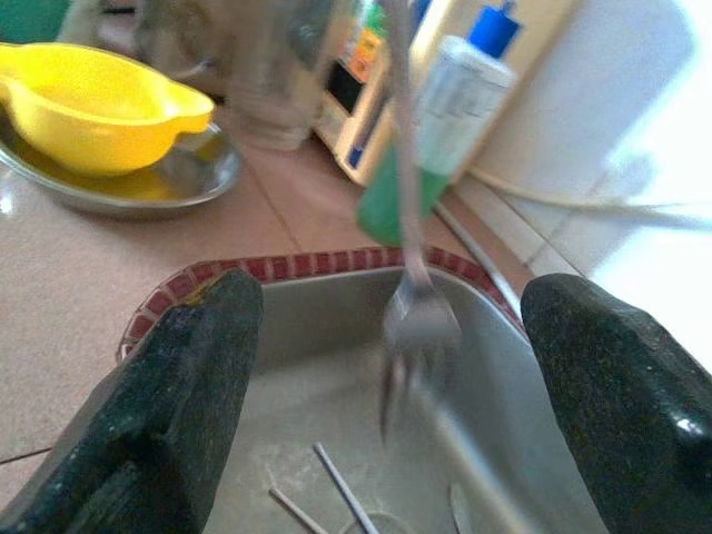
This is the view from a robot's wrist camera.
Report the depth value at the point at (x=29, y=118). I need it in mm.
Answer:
261
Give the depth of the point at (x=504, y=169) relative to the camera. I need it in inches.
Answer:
19.8
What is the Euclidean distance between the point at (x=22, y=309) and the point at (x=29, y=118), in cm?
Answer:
11.9
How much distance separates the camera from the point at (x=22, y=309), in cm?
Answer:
22.1
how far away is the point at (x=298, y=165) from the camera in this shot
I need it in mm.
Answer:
443
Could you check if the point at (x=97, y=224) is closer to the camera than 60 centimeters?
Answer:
yep
